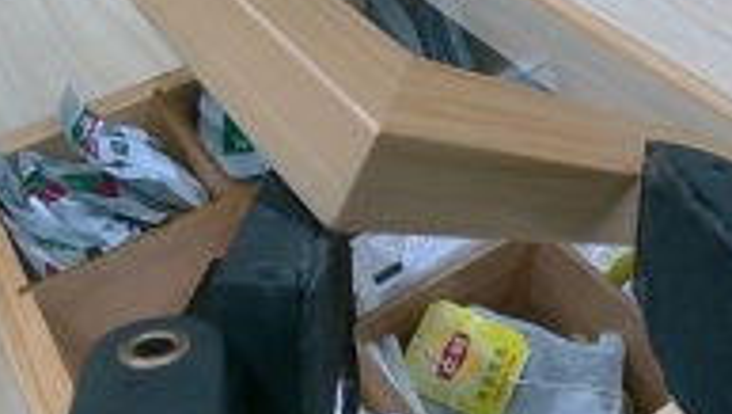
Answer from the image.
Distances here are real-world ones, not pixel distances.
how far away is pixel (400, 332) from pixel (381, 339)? 0.7 cm
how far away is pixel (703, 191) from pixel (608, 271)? 18.3 cm
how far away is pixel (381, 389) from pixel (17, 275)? 11.8 cm
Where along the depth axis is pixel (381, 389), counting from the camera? 22.3 cm
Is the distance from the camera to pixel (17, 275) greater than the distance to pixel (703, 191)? Yes
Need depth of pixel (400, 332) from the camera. 24.1 cm
